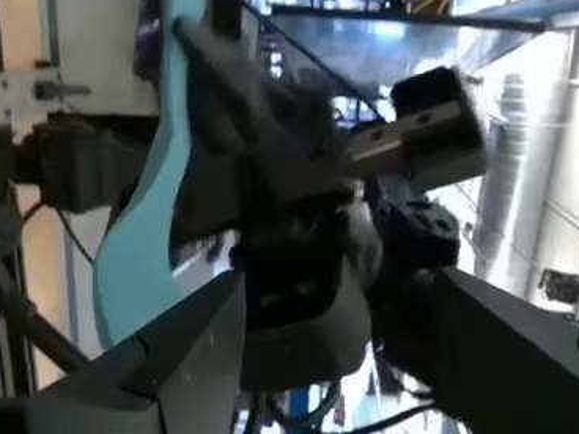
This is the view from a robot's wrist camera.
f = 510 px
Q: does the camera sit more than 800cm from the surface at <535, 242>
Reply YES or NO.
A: NO
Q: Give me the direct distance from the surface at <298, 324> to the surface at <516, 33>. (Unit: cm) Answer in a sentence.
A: The segment joining the surface at <298, 324> and the surface at <516, 33> has a length of 74.7cm.
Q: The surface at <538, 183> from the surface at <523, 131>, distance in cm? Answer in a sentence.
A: A string stretched from the surface at <538, 183> to the surface at <523, 131> would measure 45.8cm.
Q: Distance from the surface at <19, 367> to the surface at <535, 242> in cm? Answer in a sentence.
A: Between the surface at <535, 242> and the surface at <19, 367>, the distance is 447.9cm.
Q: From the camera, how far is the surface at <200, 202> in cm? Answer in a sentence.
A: The depth of the surface at <200, 202> is 21.1cm.
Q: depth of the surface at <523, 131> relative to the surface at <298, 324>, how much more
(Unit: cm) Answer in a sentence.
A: The range offset of the surface at <523, 131> beyond the surface at <298, 324> is 393.6cm.
